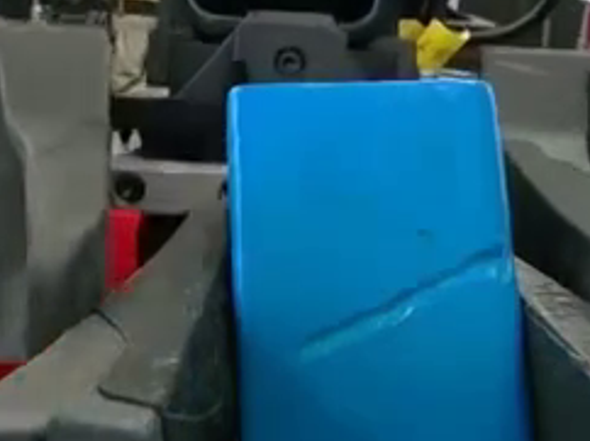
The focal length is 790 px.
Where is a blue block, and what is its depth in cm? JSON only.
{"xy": [376, 300], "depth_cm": 8.2}
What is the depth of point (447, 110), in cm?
8.8
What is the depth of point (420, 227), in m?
0.084
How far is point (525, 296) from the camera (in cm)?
8.2
